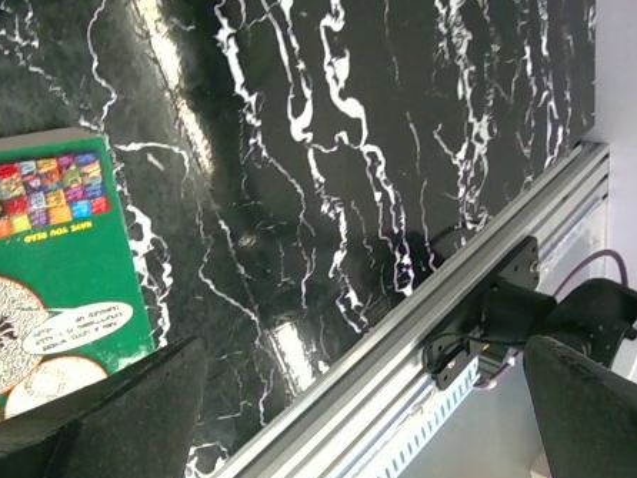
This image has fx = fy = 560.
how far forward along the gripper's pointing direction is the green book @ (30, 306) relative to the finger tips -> 59 millimetres
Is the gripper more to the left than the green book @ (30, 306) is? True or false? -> False
